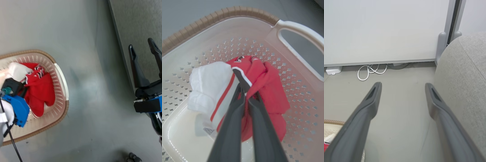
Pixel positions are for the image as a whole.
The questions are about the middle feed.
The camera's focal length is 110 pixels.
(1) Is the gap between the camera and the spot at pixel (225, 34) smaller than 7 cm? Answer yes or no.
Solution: no
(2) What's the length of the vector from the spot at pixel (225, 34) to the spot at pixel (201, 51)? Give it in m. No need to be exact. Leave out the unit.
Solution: 0.04
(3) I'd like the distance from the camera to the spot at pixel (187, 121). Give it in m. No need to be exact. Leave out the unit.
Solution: 0.24
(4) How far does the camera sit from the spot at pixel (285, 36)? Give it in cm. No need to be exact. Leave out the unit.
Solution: 31
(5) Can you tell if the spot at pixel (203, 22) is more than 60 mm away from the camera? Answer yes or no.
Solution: yes
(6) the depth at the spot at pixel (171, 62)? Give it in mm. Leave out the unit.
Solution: 142
